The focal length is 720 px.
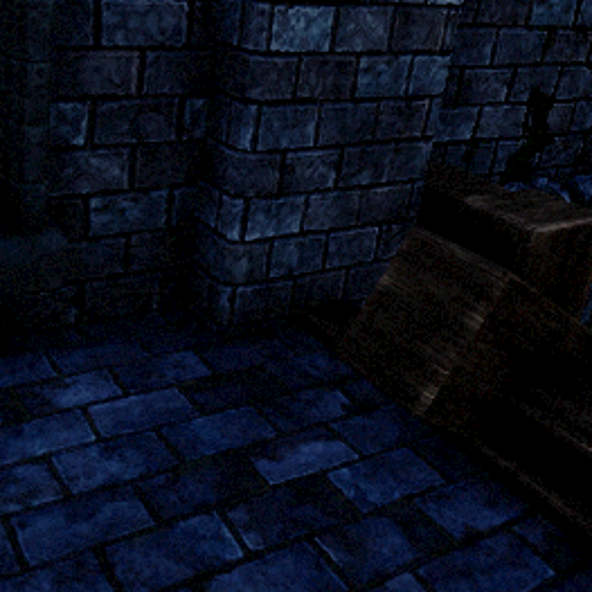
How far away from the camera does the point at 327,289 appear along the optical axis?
3.28m

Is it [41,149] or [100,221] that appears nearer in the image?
[41,149]

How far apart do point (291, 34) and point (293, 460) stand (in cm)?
145

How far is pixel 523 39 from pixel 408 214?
1.19 meters

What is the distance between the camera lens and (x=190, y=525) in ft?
6.94

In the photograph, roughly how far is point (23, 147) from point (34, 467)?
38.6 inches

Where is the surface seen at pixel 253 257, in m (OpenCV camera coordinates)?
(-0.19, -0.16, 2.92)

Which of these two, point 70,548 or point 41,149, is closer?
point 70,548

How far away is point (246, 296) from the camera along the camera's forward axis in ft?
9.83

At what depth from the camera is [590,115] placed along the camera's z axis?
4427mm

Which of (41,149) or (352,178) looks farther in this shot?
(352,178)

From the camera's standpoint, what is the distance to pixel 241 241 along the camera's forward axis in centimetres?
285

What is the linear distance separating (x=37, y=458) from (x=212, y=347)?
3.02 ft

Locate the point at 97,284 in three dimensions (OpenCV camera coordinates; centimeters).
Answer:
(-81, -5, 286)

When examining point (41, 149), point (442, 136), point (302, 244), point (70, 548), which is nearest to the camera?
point (70, 548)

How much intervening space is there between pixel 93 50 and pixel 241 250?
0.97 m

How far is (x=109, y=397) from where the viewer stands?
2.53 metres

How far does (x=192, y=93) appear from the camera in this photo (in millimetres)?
2726

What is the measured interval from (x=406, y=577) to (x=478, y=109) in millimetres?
2449

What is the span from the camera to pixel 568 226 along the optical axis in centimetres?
245

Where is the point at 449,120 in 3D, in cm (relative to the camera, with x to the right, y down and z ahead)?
(72, -89, 372)

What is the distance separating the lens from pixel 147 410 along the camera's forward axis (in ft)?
8.23

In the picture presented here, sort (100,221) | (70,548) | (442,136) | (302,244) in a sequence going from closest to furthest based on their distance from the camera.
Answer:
(70,548), (100,221), (302,244), (442,136)
